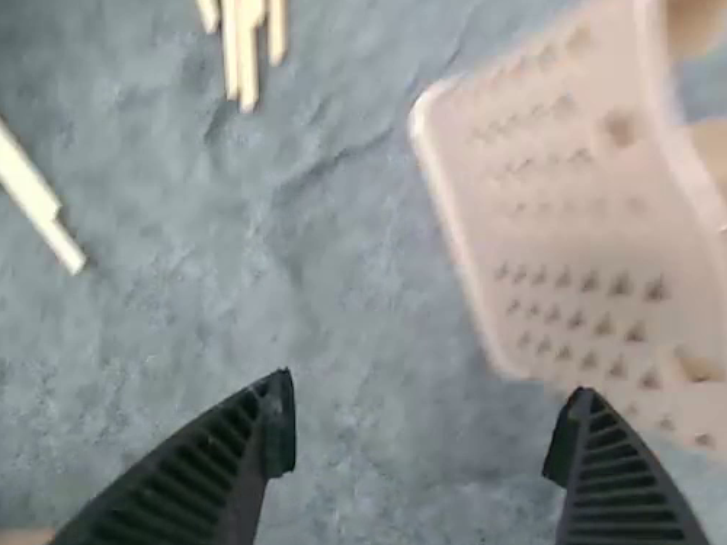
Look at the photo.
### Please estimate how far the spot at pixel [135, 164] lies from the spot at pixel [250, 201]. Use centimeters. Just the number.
4.8

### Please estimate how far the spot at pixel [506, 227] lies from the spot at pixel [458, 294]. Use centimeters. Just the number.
6.0

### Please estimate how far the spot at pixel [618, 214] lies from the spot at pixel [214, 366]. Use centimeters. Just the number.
17.2

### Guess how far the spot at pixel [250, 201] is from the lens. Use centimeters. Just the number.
28.0

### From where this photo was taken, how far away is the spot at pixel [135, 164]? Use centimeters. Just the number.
26.8

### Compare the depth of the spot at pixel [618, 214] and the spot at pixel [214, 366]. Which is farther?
spot at pixel [214, 366]

